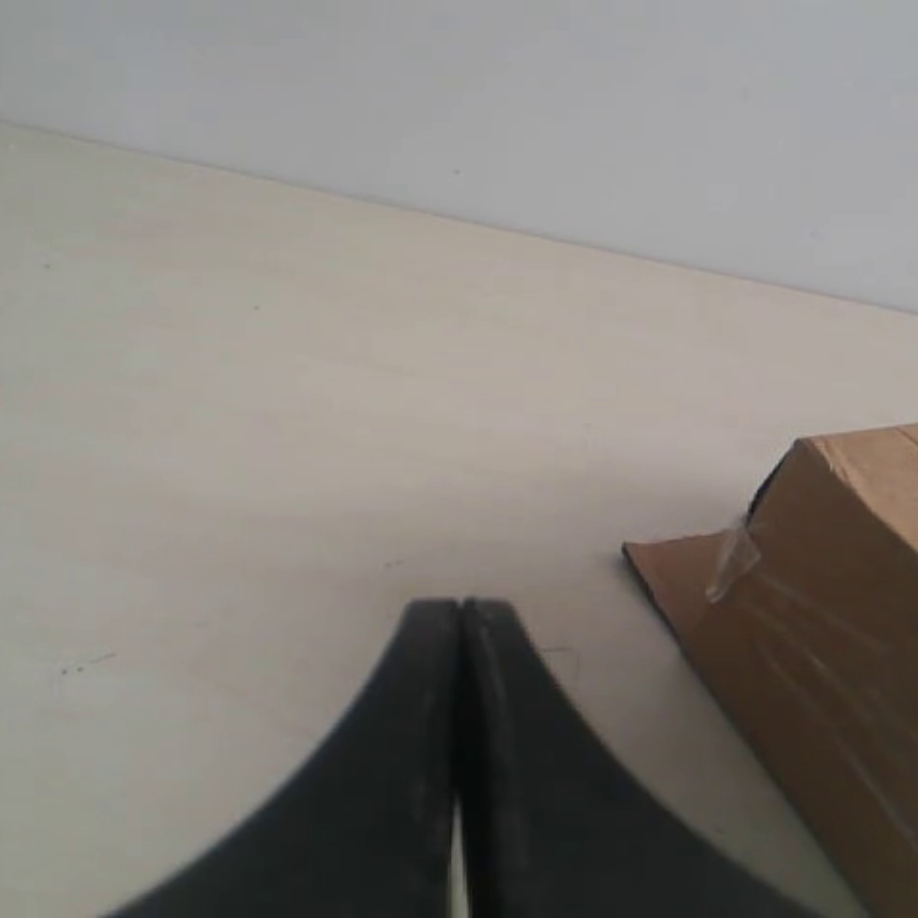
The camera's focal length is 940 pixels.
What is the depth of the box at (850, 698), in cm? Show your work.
Physical size ≈ 14.1 cm
Endpoints: (850, 435), (850, 880)
Size in pixels = 880 − 435 = 445 px
Distance from the camera = focal length × physical size / size in pixels = 940 × 14.1 / 445 = 29.8 cm
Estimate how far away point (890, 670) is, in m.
0.282
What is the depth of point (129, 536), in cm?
37.2
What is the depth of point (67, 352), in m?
0.465
